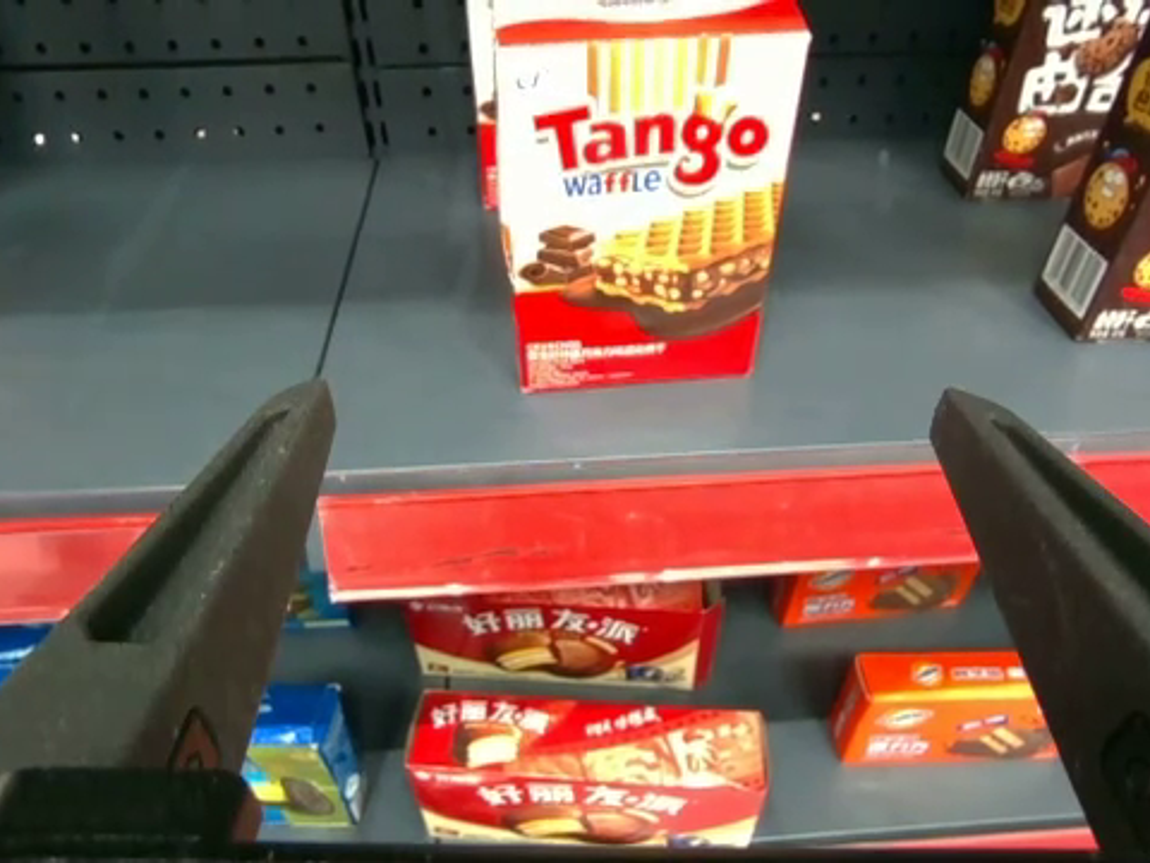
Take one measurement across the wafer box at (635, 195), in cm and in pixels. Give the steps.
Real size ≈ 9.7 cm
Edge pixels: (501, 195), (782, 195)
Size in pixels = 782 - 501 = 281 px
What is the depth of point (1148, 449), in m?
0.291
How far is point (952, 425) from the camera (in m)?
0.117
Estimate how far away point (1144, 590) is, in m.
0.083
